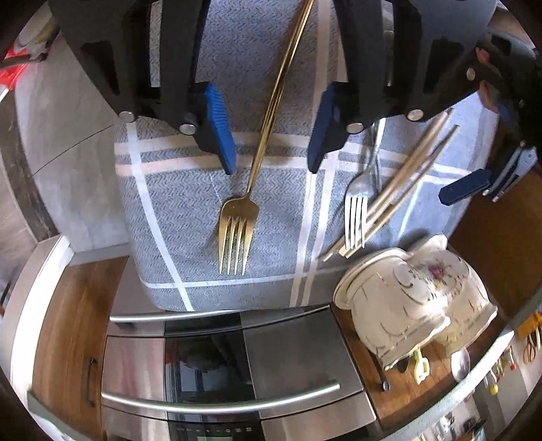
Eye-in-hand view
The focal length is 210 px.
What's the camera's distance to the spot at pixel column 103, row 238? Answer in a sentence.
From the viewpoint of this photo, the spot at pixel column 103, row 238 is 69 centimeters away.
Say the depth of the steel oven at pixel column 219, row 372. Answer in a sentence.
Looking through the camera, the steel oven at pixel column 219, row 372 is about 33 centimeters away.
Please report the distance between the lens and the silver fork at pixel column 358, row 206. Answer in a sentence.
Looking through the camera, the silver fork at pixel column 358, row 206 is about 17 centimeters away.
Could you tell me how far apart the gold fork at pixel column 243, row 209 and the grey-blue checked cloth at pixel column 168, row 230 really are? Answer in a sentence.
The direct distance between the gold fork at pixel column 243, row 209 and the grey-blue checked cloth at pixel column 168, row 230 works out to 6 centimeters.
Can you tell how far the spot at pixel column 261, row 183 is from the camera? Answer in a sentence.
From where the picture was taken, the spot at pixel column 261, row 183 is about 14 centimeters away.
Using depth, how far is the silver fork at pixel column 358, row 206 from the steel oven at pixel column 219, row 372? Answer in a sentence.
The straight-line distance between the silver fork at pixel column 358, row 206 and the steel oven at pixel column 219, row 372 is 40 centimeters.
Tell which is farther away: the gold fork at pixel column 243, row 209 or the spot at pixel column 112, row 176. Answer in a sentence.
From the camera's viewpoint, the farther of the gold fork at pixel column 243, row 209 and the spot at pixel column 112, row 176 is the spot at pixel column 112, row 176.
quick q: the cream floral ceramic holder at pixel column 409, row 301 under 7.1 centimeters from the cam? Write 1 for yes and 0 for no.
0
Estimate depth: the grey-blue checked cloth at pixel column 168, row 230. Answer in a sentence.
The camera is separated from the grey-blue checked cloth at pixel column 168, row 230 by 14 centimeters.
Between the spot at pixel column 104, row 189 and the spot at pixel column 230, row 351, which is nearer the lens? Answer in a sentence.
From the camera's viewpoint, the closer of the spot at pixel column 230, row 351 and the spot at pixel column 104, row 189 is the spot at pixel column 230, row 351.
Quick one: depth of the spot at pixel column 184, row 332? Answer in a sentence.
The spot at pixel column 184, row 332 sits 40 centimeters from the camera.
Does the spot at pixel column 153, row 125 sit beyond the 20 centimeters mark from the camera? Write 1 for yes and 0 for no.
0
